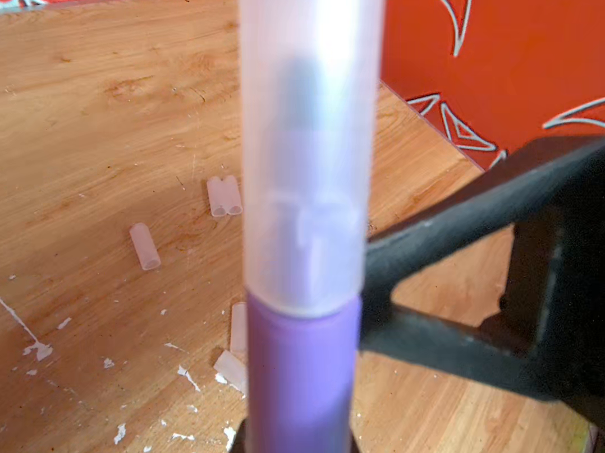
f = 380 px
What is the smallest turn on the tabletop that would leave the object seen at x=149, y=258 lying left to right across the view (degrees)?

56°

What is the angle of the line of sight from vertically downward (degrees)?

41°

